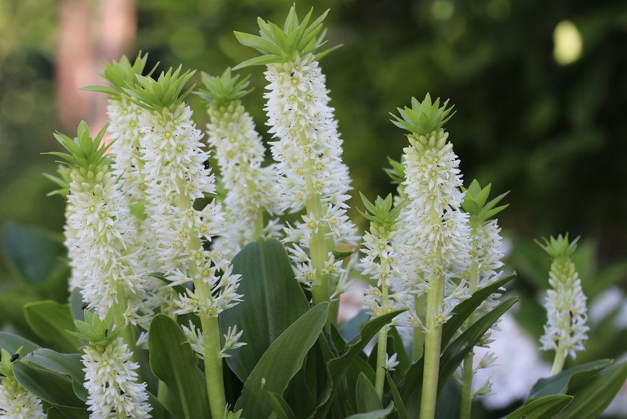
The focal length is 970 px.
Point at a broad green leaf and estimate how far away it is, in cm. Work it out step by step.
Pixel: (263, 301)
Edges: (242, 382), (276, 240)
Apparent size = √((276 - 242)² + (382 - 240)²) = 146 px
True size ≈ 11.8 cm
Distance from the camera = focal length · true size / apparent size = 970 · 11.8 / 146 = 78.4 cm
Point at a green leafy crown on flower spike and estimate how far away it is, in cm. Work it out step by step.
Pixel: (284, 39)
Edges: (233, 67), (325, 31)
Apparent size = √((325 - 233)² + (67 - 31)²) = 99 px
True size ≈ 7.4 cm
Distance from the camera = focal length · true size / apparent size = 970 · 7.4 / 99 = 72.5 cm
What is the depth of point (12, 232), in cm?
114.7
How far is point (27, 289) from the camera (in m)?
1.049
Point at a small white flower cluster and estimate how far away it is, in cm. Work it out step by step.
Pixel: (307, 159)
Edges: (294, 59), (324, 272)
Apparent size = √((324 - 294)² + (272 - 59)²) = 215 px
True size ≈ 16.7 cm
Distance from the camera = focal length · true size / apparent size = 970 · 16.7 / 215 = 75.3 cm
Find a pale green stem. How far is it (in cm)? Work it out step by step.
Pixel: (319, 244)
Edges: (305, 139), (329, 322)
Apparent size = √((329 - 305)² + (322 - 139)²) = 185 px
True size ≈ 14.7 cm
Distance from the camera = focal length · true size / apparent size = 970 · 14.7 / 185 = 77.1 cm
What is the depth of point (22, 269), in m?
1.112
